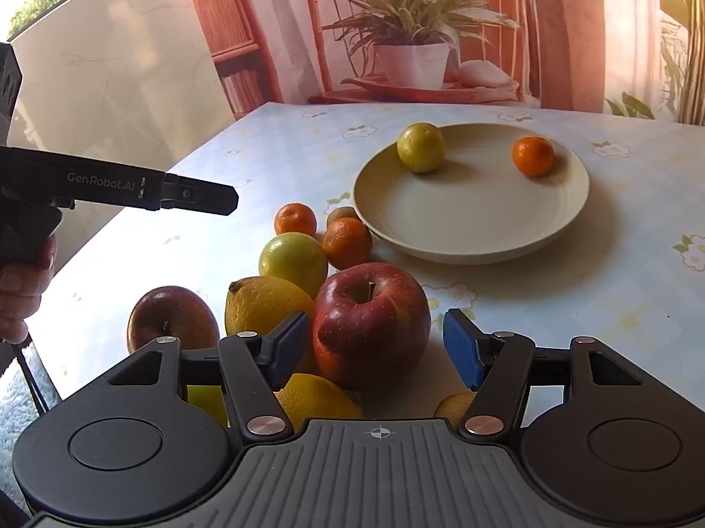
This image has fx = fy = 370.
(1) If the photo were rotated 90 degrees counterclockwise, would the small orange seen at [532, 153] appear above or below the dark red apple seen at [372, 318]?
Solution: above
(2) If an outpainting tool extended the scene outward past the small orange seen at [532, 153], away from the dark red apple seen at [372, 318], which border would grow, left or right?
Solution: right
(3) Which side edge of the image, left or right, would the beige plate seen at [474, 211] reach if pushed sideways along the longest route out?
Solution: left
